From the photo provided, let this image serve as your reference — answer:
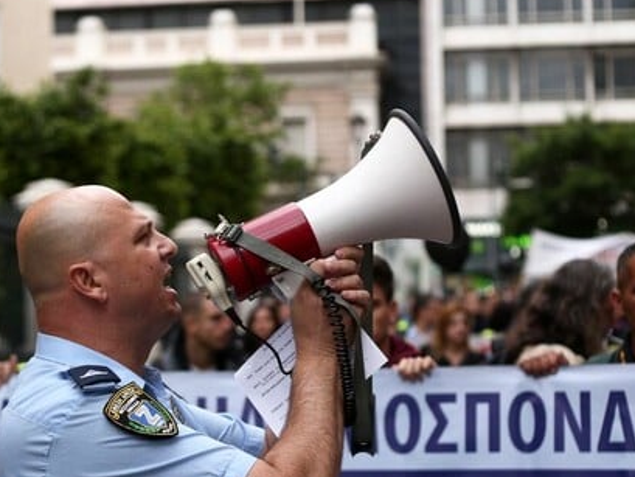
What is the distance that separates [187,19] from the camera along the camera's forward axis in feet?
171

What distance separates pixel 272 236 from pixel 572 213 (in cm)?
3457

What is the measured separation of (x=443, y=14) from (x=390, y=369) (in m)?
43.2

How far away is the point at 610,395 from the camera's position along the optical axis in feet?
14.4

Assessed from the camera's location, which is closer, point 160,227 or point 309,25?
point 160,227

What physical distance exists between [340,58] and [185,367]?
35748 millimetres

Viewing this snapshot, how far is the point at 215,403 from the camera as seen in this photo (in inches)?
199

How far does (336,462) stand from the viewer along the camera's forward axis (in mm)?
2410

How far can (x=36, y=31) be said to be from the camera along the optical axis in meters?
22.4

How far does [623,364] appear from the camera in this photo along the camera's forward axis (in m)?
4.47

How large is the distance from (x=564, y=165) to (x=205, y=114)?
991 cm

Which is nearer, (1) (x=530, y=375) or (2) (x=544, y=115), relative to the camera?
(1) (x=530, y=375)

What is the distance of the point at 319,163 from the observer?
41.4 metres

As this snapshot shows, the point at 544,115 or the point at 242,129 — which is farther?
the point at 544,115

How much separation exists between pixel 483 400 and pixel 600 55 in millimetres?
42012

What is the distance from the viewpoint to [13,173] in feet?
57.7

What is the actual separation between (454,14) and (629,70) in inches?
252

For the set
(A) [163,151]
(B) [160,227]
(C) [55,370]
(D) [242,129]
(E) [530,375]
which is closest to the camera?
(C) [55,370]

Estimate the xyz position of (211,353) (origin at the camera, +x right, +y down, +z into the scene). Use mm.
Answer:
(-601, 654, 7667)

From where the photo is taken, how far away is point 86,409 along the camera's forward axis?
2395mm

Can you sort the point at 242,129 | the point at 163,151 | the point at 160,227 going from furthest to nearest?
the point at 242,129, the point at 163,151, the point at 160,227

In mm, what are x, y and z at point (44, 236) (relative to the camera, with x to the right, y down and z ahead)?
(-517, -3, 2549)

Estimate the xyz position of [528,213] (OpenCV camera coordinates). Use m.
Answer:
(5.75, -0.68, 36.71)
